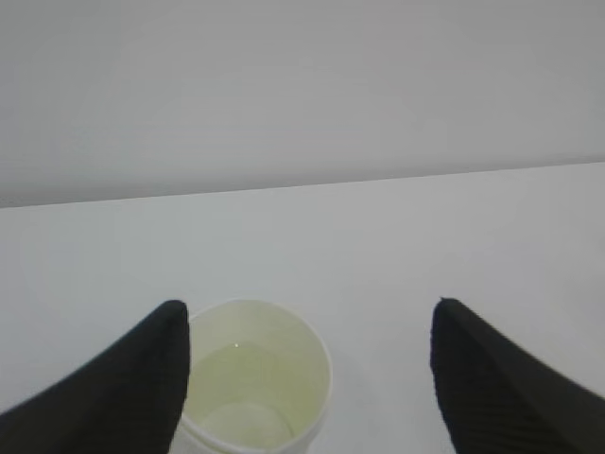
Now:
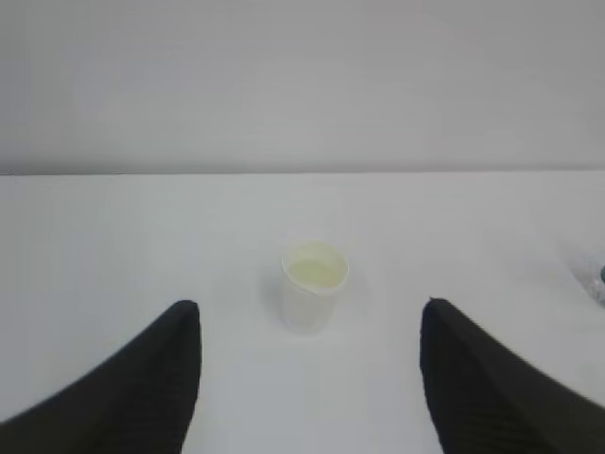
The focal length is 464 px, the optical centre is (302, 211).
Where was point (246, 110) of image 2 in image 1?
[113, 98]
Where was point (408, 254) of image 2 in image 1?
[416, 314]
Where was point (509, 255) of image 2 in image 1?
[570, 296]
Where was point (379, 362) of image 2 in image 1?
out of view
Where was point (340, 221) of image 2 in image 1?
[290, 269]
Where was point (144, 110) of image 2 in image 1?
out of view
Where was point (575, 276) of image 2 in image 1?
out of view
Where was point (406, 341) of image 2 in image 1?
out of view
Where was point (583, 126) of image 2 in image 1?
[596, 110]
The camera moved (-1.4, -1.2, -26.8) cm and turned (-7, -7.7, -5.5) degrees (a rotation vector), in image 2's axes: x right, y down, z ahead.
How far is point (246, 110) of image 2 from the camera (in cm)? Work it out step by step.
Same point in image 1: (113, 98)
Lens distortion: small
Without the rotation = (113, 98) rotated by (7, 7.7, 5.5) degrees = (191, 27)
Shift in y = 27 − 110 = -83 px
Pixels from centre = 27 − 211 = -184 px
Depth = (focal length × move down − pixels from centre × move ahead) / shift = (464 × (-1.2) − (-184) × (-26.8)) / (-83) = (-556.8 − 4931.2) / (-83) = -5488 / (-83) = 66.1 cm
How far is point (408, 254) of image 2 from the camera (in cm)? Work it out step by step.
Same point in image 1: (416, 314)
Lens distortion: small
Without the rotation = (416, 314) rotated by (7, 7.7, 5.5) degrees = (473, 272)
Shift in x = 473 − 408 = 65 px
Pixels from centre = 473 − 302 = 171 px
Depth = (focal length × move right − pixels from centre × move ahead) / shift = (464 × (-1.4) − 171 × (-26.8)) / 65 = (-649.6 − (-4582.8)) / 65 = 3933.2 / 65 = 60.5 cm
